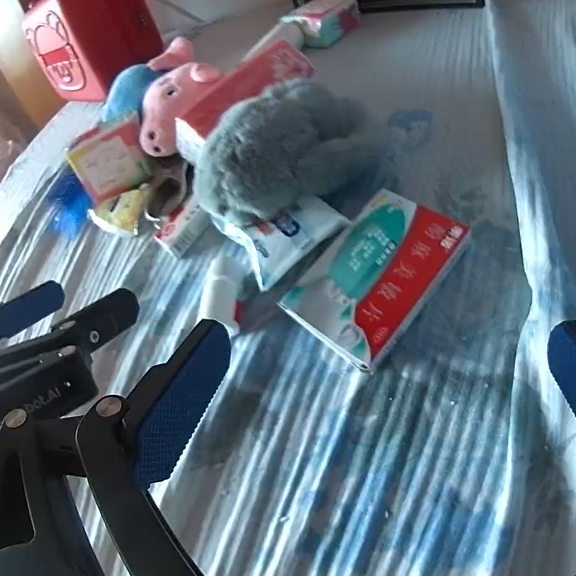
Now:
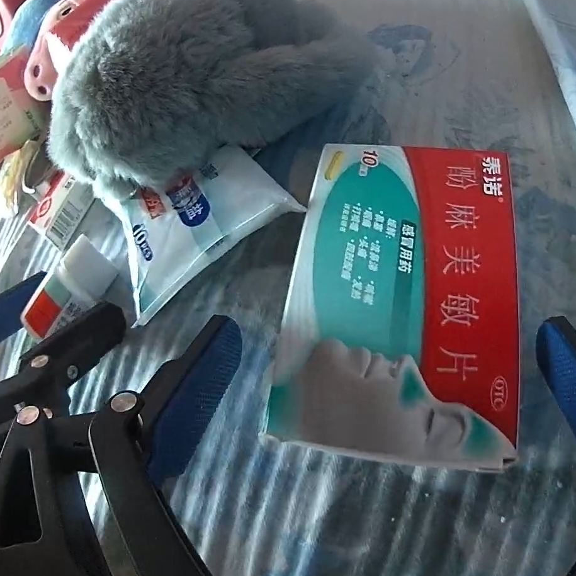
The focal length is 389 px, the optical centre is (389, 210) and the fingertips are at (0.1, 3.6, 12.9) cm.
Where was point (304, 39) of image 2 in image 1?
[347, 130]
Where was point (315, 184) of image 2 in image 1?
[357, 216]
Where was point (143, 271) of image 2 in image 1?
[263, 263]
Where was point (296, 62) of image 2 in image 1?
[344, 149]
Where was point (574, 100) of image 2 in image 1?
[512, 163]
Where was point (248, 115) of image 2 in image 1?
[319, 179]
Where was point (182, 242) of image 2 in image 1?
[286, 245]
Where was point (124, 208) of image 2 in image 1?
[244, 231]
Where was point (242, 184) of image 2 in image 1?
[317, 213]
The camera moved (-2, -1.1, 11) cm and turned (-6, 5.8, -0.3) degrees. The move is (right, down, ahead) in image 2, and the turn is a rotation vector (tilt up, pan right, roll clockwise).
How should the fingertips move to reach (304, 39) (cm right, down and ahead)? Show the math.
Match in image 1: (347, 130)
Lens distortion: too large to triangulate
Depth ≈ 14.3 cm
Right of the camera ≈ -3.4 cm
Down from the camera ≈ -6.8 cm
Offset = (right, down, depth) − fingertips = (-3.4, -6.8, 14.3) − (0.1, 3.6, 12.9) = (-3.5, -10.4, 1.4) cm
Between the fingers? no
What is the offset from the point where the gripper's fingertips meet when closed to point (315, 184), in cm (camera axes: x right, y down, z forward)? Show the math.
Match in image 1: (357, 216)
Lens distortion: small
Corrected for the turn = (357, 216) rotated by (6, -5.8, 0.3) degrees = (317, 175)
Parallax in y = 175 − 184 = -9 px, too small to triangulate
Depth ≈ 13.1 cm
Right of the camera = (x − centre x) × depth / focal length = (315 − 389) × 13.1 / 389 = -2.5 cm
Down from the camera = (y − centre y) × depth / focal length = (184 − 210) × 13.1 / 389 = -0.9 cm
Offset = (right, down, depth) − fingertips = (-2.5, -0.9, 13.1) − (0.1, 3.6, 12.9) = (-2.6, -4.5, 0.2) cm
Between the fingers? no
